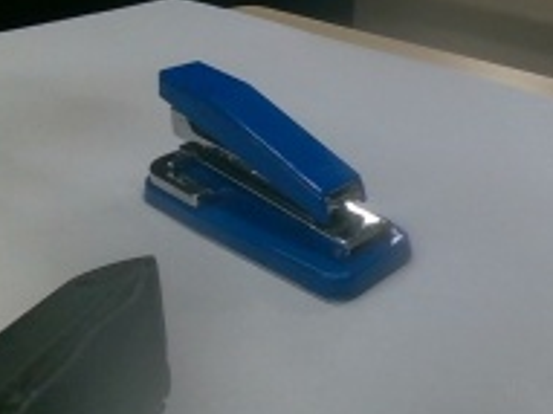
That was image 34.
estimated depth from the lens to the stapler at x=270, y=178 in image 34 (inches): 10.5
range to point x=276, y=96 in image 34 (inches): 17.1
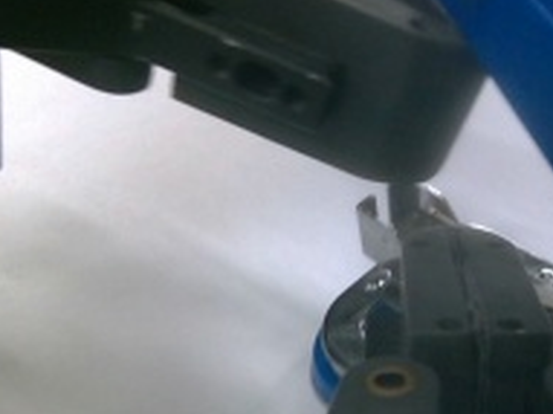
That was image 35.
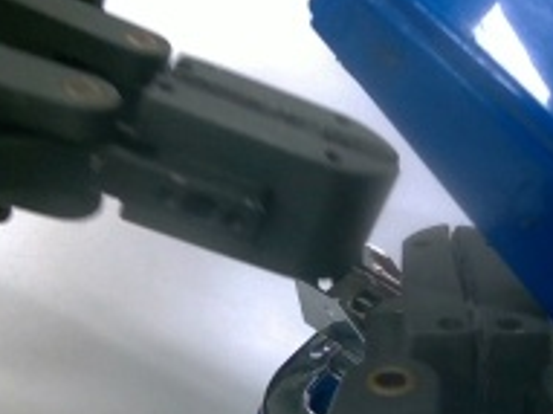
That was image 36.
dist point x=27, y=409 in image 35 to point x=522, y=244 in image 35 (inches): 5.3
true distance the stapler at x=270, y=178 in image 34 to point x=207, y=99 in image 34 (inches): 1.9
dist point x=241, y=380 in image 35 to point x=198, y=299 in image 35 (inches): 1.3
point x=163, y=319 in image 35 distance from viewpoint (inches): 7.1
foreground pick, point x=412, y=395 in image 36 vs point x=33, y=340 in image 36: point x=412, y=395 in image 36
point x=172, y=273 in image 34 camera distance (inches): 10.5
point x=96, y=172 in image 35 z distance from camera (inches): 9.6
